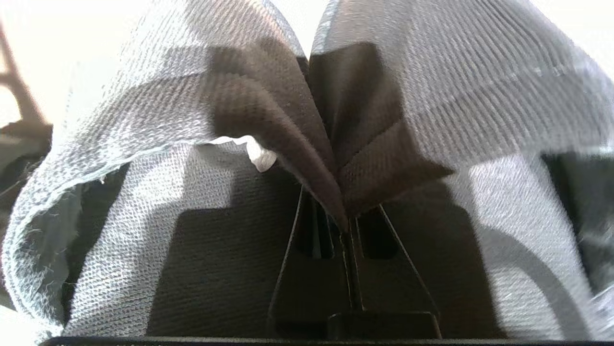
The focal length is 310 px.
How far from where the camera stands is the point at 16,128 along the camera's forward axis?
39.0 cm

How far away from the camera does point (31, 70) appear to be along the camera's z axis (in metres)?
0.36

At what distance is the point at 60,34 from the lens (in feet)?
1.11

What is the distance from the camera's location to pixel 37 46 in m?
0.34

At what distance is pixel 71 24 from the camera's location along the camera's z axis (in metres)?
0.34
